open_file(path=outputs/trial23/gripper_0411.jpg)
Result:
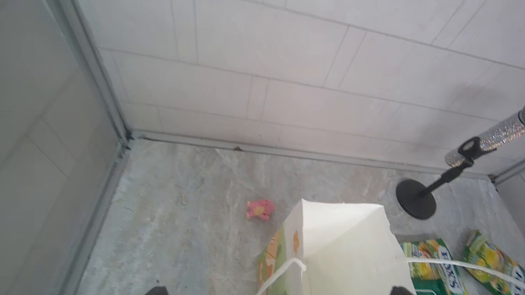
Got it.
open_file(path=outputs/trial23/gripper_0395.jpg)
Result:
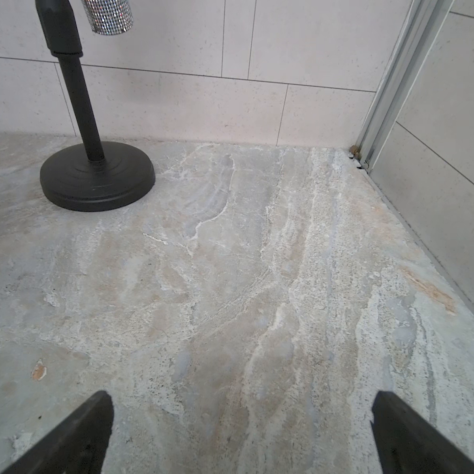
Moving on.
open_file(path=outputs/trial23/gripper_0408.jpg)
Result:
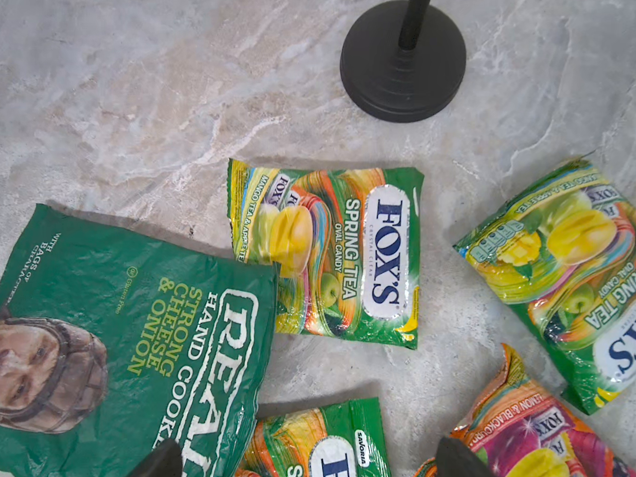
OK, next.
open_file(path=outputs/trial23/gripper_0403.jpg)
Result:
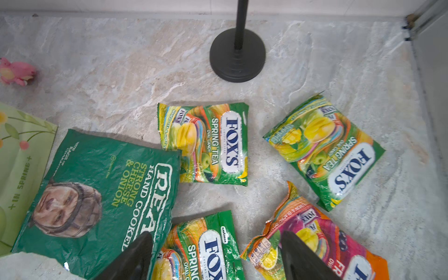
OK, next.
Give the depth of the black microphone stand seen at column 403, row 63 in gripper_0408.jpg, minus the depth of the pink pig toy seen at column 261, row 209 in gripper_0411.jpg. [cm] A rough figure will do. -22 centimetres
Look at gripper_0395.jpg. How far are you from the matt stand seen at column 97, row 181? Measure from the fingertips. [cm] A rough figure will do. About 27 centimetres
